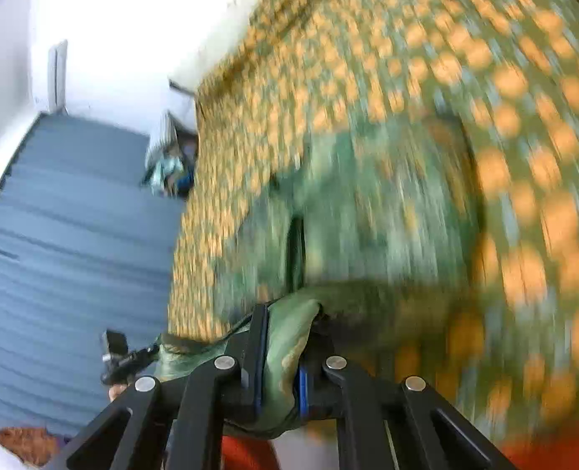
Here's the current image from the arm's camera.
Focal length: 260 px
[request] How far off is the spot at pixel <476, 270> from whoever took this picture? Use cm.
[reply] About 20.4 centimeters.
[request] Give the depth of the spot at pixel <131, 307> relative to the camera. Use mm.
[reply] The camera is 1837 millimeters from the spot at pixel <131, 307>.
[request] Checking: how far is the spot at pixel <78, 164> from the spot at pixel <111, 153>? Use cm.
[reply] Just about 39.1 centimeters.
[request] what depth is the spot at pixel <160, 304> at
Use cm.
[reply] Its depth is about 199.2 centimeters.
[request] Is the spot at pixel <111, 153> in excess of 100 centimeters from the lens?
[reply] yes
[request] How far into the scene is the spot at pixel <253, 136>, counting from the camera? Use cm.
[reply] Its depth is about 83.8 centimeters.
